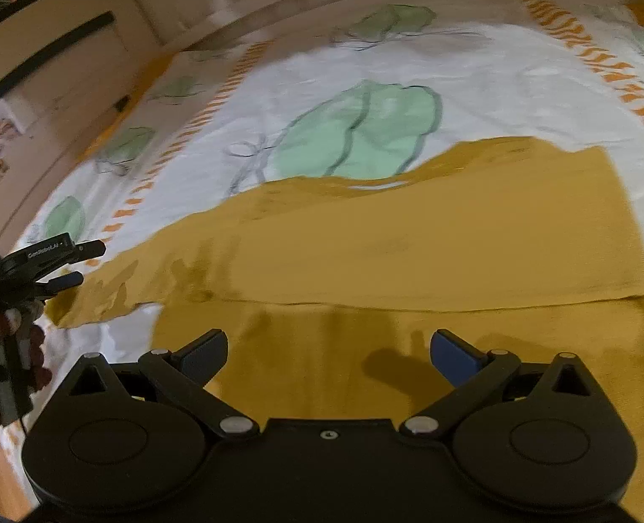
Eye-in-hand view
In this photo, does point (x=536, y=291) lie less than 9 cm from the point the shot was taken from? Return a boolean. false
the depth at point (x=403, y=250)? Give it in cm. I'd say 21.7 cm.
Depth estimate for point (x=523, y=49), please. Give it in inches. I'd estimate 14.4 in.
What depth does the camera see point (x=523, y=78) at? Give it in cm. The camera is 30.6 cm from point (x=523, y=78).
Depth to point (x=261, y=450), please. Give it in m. Roughly 0.050 m.
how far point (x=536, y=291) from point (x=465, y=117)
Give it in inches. 8.7 in
